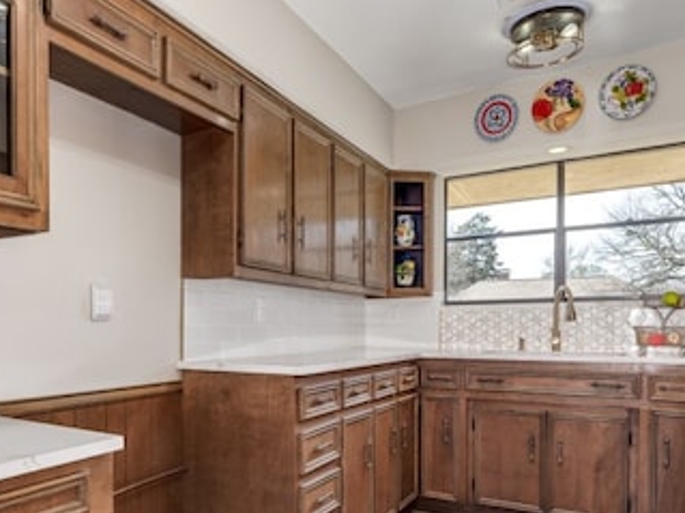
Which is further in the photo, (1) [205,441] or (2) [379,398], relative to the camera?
(2) [379,398]

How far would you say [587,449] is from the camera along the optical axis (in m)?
3.33

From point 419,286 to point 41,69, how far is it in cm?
314

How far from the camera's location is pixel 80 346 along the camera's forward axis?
6.58ft

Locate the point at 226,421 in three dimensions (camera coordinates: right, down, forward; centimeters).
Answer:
(-50, 70, 238)

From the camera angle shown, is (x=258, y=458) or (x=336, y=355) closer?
(x=258, y=458)

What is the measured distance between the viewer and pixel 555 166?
4.32 m

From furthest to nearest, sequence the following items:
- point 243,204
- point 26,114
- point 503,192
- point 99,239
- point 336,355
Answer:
point 503,192 > point 336,355 > point 243,204 > point 99,239 > point 26,114

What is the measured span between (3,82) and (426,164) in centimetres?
332

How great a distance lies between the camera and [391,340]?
4498 mm

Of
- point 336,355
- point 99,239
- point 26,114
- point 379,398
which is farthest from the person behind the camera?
point 336,355

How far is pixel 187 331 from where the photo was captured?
2.55m

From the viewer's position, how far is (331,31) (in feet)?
11.4

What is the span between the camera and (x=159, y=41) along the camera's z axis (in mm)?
2159

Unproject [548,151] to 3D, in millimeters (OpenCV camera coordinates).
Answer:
(1268, -627, 4178)

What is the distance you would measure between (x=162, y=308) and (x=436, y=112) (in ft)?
9.13

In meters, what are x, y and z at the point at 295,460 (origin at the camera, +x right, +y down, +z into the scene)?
(-0.19, 0.81, 2.24)

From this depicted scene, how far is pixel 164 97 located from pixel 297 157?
100 centimetres

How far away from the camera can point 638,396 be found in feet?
10.7

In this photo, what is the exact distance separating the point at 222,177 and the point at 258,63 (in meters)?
0.59

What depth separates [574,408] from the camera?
338cm

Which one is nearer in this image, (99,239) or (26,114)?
(26,114)

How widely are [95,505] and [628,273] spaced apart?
3.62m
